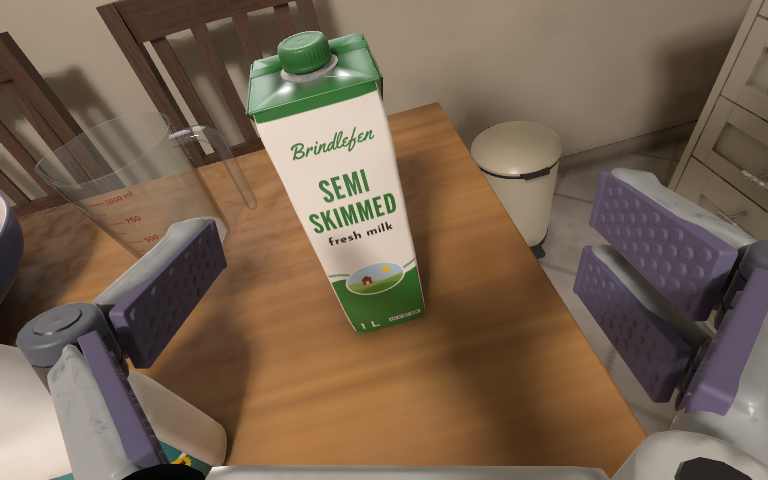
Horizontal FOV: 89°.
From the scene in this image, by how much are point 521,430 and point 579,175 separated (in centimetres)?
144.7

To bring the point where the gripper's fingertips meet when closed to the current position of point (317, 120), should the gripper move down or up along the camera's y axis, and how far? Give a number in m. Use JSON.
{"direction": "up", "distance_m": 0.060}

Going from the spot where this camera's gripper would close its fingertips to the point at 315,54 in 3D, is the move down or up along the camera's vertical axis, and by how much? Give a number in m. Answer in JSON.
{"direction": "up", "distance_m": 0.093}

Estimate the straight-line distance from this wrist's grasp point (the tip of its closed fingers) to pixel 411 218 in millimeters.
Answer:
308

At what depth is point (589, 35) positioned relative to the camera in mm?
1173

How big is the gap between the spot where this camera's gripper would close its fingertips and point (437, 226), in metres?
0.30

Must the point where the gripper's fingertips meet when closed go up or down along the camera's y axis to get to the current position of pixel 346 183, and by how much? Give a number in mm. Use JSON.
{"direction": "up", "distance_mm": 32}

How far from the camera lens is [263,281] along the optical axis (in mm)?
415

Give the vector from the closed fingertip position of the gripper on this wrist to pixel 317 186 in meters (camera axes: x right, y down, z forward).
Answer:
(-0.044, -0.030, 0.096)

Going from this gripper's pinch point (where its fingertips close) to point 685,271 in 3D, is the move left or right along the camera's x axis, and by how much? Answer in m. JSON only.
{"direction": "right", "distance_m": 0.060}

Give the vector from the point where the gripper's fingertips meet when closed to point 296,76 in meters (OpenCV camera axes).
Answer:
(-0.051, -0.085, 0.074)

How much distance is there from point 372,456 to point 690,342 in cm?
24.4

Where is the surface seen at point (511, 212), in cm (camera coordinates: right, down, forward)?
(37.8, -8.2, 116.0)

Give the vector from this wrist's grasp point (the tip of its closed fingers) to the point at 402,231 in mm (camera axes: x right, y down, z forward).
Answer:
(7, -5, 137)

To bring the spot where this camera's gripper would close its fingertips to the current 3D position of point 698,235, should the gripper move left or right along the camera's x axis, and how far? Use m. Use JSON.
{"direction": "right", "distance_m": 0.060}

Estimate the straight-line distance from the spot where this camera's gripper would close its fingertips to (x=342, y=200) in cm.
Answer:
11.3

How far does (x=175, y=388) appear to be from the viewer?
0.35 metres

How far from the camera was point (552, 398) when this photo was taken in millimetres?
286

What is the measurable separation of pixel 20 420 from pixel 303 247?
27.6 cm

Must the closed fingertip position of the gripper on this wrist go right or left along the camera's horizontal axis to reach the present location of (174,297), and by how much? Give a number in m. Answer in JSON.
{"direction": "left", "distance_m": 0.062}
